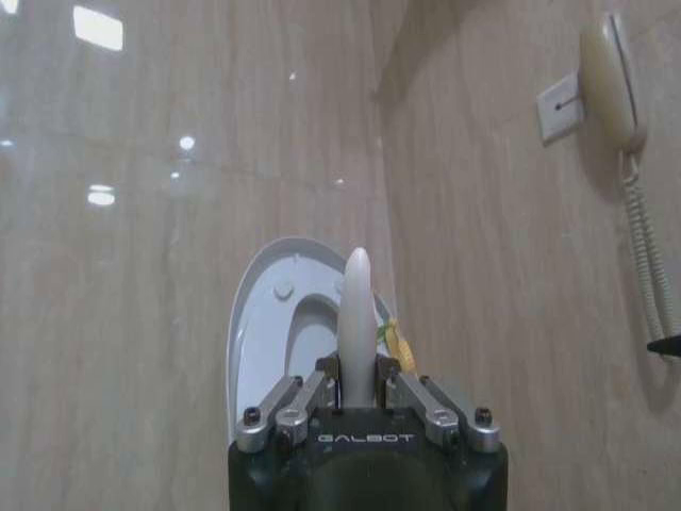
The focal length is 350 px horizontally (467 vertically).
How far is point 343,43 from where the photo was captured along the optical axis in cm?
126.3

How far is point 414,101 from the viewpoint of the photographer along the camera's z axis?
1154mm

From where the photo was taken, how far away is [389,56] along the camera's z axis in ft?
4.135

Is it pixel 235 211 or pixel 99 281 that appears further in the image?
pixel 235 211

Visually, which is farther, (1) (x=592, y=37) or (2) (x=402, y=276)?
(2) (x=402, y=276)

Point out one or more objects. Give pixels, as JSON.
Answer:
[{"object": "handle", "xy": [358, 309]}]

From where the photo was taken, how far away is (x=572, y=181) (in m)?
0.752

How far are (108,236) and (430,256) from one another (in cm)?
85.9

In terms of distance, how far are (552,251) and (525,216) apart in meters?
0.094

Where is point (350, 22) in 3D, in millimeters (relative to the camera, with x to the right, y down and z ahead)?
(39, -673, 1304)

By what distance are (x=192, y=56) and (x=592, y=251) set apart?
1.041 metres

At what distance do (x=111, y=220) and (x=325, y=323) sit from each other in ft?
1.667

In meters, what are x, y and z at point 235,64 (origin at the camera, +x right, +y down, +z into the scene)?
(-0.305, -0.426, 1.002)

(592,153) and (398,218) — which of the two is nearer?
(592,153)

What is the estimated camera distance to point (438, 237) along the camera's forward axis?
1059 mm

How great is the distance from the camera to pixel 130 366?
2.429 ft

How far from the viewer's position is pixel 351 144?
3.922ft

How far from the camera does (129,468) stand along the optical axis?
0.706 metres
